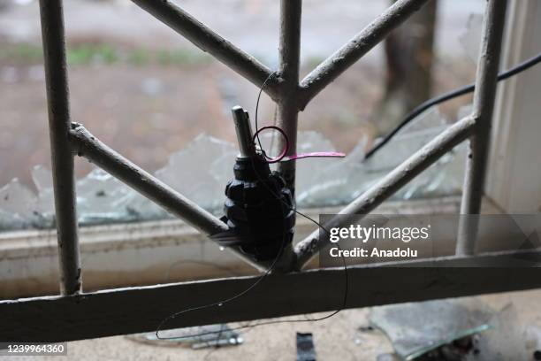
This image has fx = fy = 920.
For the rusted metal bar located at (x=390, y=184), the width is 0.013 meters.
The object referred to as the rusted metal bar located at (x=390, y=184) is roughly 0.170 meters long.
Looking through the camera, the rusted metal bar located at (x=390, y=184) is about 0.674 meters away.
